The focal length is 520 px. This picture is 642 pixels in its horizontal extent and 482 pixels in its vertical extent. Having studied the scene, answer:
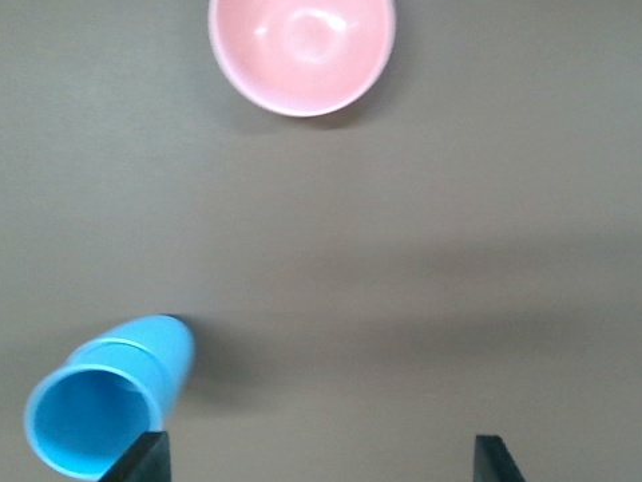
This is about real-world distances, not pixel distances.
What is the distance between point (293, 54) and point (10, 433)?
1.444ft

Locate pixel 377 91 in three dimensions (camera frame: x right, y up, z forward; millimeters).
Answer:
(50, 130, 453)

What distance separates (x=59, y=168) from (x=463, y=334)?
393 millimetres

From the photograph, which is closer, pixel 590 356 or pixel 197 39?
pixel 197 39

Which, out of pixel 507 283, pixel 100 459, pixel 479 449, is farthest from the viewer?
pixel 507 283

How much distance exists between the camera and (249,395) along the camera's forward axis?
1.626 feet

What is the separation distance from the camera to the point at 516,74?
0.447 m

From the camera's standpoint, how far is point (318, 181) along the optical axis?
0.465 m

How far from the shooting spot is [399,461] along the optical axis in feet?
1.648

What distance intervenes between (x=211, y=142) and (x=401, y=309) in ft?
0.746

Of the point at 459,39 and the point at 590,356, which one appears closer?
the point at 459,39

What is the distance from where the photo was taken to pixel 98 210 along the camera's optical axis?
1.555 ft

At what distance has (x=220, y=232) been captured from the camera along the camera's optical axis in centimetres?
47.4

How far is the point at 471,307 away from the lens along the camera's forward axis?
47.8 centimetres

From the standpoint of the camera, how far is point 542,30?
44.1 centimetres

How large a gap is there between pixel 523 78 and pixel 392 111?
120 millimetres

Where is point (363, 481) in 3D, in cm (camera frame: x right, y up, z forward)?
(4.2, -24.0, 50.6)

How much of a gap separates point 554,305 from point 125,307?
0.401 metres

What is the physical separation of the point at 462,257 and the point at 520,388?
14.6 cm

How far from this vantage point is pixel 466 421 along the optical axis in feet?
1.622

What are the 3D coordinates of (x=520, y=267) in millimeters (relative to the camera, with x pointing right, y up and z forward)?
(187, -24, 471)

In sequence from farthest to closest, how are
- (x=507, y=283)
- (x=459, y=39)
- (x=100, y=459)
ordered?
1. (x=507, y=283)
2. (x=459, y=39)
3. (x=100, y=459)

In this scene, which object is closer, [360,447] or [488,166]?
[488,166]
